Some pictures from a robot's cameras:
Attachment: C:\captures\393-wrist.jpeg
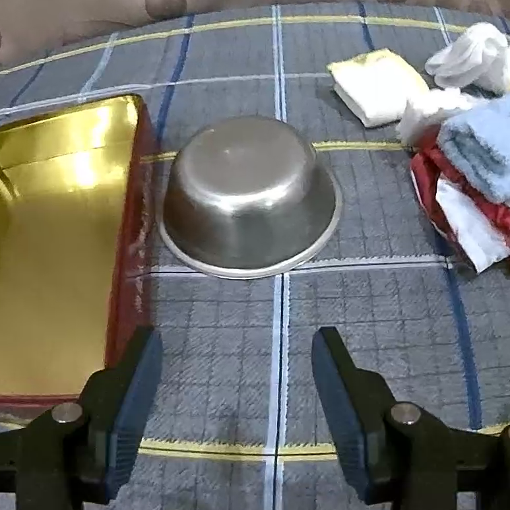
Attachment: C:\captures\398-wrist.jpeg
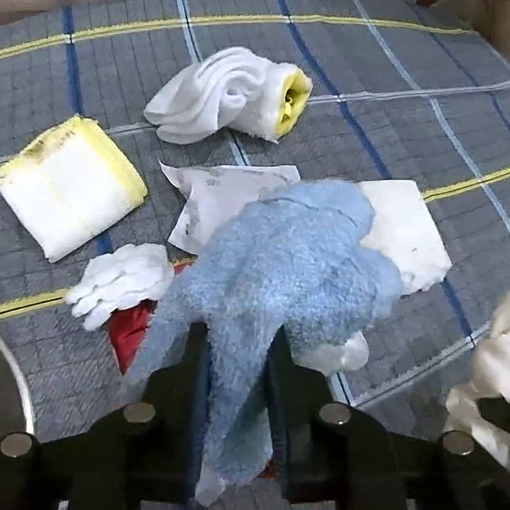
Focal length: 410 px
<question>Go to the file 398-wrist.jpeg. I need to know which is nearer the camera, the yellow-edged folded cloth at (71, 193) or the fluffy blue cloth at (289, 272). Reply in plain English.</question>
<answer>I'd say the fluffy blue cloth.</answer>
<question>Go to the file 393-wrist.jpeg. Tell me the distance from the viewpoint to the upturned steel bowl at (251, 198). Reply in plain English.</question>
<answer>About 23.1 cm from the camera.</answer>
